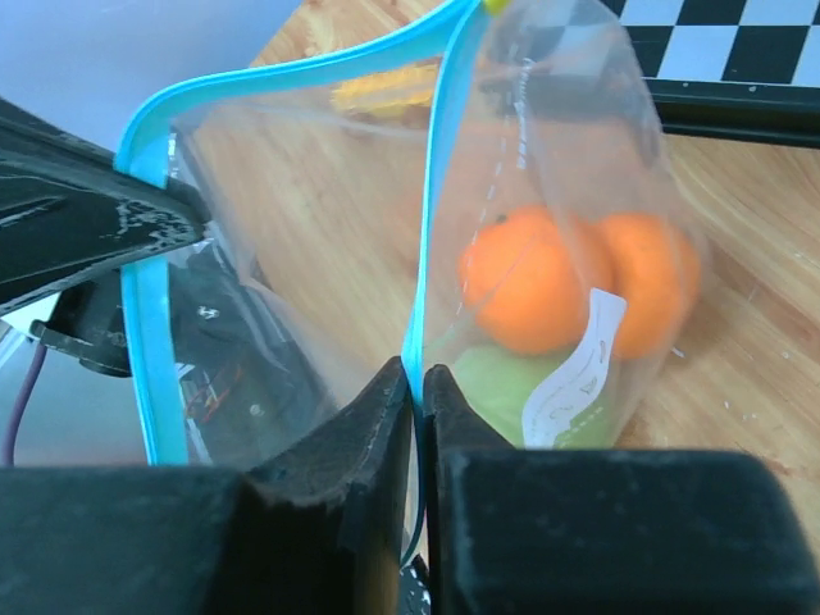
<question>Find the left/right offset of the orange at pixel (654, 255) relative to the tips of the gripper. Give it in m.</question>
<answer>0.116 m to the right</answer>
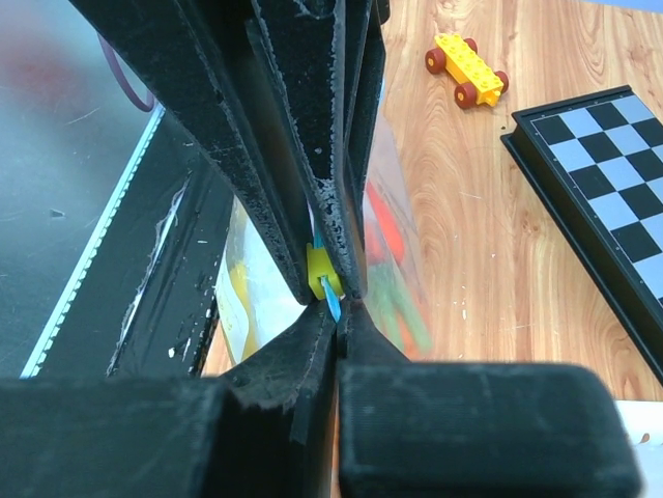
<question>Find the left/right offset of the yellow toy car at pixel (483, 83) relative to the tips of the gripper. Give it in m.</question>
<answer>0.146 m to the right</answer>
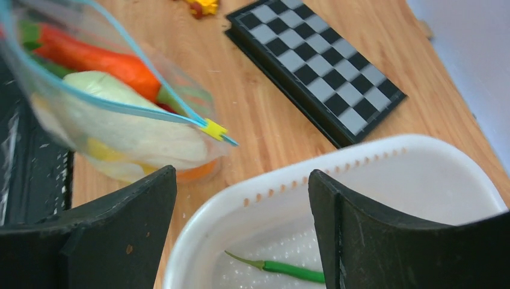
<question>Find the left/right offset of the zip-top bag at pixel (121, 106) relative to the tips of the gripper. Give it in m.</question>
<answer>0.089 m to the left</answer>
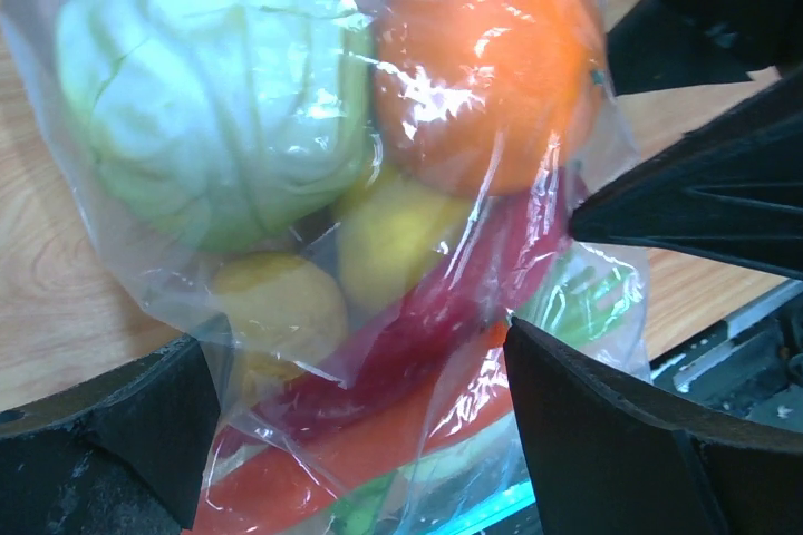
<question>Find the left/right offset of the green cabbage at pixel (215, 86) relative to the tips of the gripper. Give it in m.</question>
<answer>0.038 m to the left</answer>
